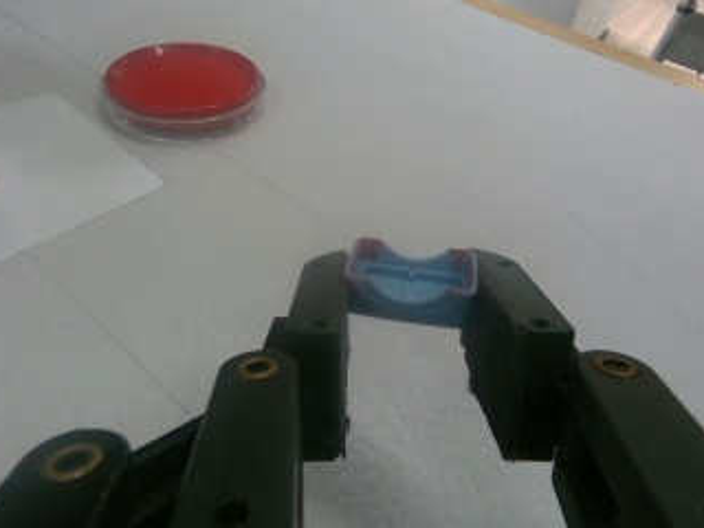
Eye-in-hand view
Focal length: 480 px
Let me know the depth of the point at (179, 139). (in centimeters)
Answer:
About 23.1 cm from the camera.
How far does the point at (529, 324) lie from the point of view of this shot in centimeters?
Answer:
About 6.9 cm from the camera.
depth from camera for the point at (381, 410)
(in centimeters)
Answer:
Its depth is about 14.6 cm.
Depth of the point at (548, 280) from the viewer in centimeters?
Answer:
About 19.1 cm from the camera.
Can you tell how far the point at (423, 485) is from the camera in centimeters?
Answer:
Maybe 13.2 cm.
Give me the depth of the point at (619, 183). (in centimeters)
Answer:
Roughly 24.5 cm.
Can you tell how far the point at (207, 130) is from the camera in centimeters?
Answer:
It's roughly 23.4 cm from the lens.
